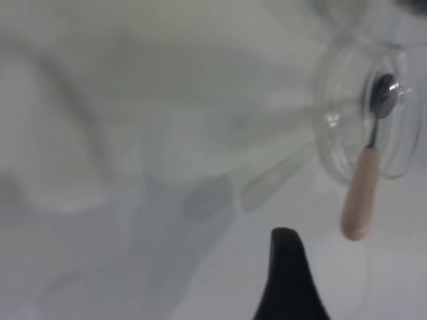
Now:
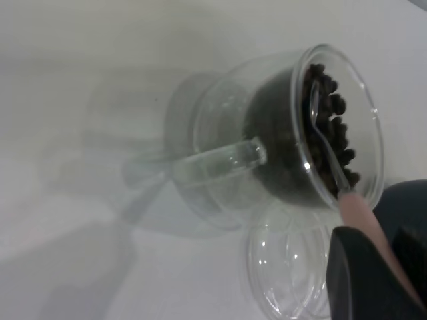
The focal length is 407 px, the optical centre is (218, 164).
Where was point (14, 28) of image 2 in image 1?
out of view
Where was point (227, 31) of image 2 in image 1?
out of view
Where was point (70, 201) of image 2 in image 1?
out of view
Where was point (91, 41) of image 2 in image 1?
out of view
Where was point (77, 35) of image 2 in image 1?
out of view
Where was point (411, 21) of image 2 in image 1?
out of view
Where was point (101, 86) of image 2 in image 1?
out of view
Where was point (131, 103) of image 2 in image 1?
out of view
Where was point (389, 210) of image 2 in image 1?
out of view
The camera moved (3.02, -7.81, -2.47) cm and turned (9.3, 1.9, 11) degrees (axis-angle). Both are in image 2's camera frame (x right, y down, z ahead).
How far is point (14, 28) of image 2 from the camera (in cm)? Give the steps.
In image 1: out of view, so can't triangulate
Depth ≈ 18.2 cm
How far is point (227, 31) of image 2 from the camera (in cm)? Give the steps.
In image 1: out of view, so can't triangulate
Depth ≈ 28.3 cm
